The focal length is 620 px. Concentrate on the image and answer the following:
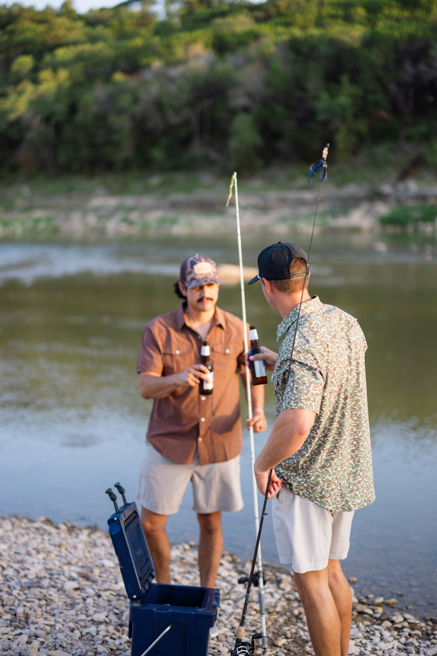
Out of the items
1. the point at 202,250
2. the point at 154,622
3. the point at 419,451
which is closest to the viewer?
the point at 154,622

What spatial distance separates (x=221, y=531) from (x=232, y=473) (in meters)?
0.40

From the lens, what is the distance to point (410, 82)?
174 ft

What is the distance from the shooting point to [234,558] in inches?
172

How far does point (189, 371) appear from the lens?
140 inches

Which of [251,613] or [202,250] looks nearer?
[251,613]

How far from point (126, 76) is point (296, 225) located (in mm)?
44636

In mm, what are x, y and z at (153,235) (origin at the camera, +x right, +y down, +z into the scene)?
(-3713, -5298, 35719)

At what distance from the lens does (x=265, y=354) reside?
346 cm

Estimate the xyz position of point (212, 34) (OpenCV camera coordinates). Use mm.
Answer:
(-731, -36567, 77875)

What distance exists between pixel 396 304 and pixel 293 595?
10566mm

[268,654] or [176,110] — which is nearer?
[268,654]

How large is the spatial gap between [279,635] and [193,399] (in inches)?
54.5

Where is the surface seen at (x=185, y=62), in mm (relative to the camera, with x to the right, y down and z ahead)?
(-3500, -27786, 65500)

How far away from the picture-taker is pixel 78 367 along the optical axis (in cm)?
961

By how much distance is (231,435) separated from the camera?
3.83 m

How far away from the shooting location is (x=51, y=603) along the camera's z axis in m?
3.67

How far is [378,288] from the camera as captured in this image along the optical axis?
15.5m

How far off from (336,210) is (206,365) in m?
35.5

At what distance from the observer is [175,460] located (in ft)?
12.1

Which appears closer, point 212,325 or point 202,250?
point 212,325

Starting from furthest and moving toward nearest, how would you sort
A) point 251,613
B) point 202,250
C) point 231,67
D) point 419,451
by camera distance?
1. point 231,67
2. point 202,250
3. point 419,451
4. point 251,613

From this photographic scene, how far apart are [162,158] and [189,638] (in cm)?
6012
